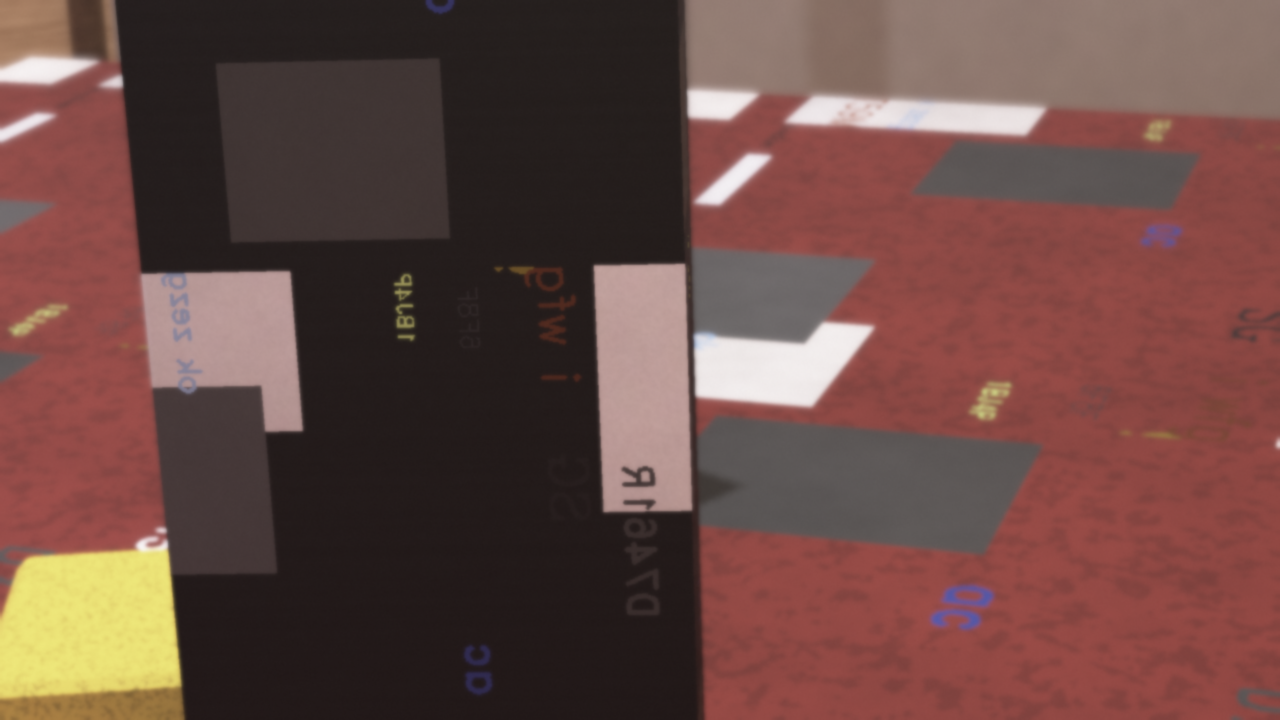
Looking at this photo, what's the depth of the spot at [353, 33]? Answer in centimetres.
40.7
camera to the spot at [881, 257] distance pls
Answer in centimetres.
85.8
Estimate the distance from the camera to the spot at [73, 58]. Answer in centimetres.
214.0
